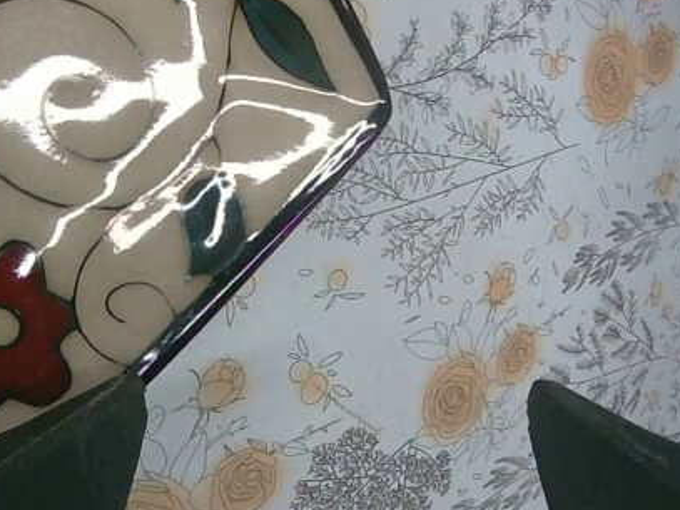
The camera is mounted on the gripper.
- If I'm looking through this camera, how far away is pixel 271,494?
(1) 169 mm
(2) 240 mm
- 2
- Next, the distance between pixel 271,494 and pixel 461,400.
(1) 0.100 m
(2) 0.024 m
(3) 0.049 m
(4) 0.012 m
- 1
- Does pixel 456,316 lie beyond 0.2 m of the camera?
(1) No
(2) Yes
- 2
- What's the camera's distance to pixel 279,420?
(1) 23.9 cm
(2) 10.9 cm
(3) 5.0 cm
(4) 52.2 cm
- 1
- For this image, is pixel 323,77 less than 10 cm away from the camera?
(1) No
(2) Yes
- 1
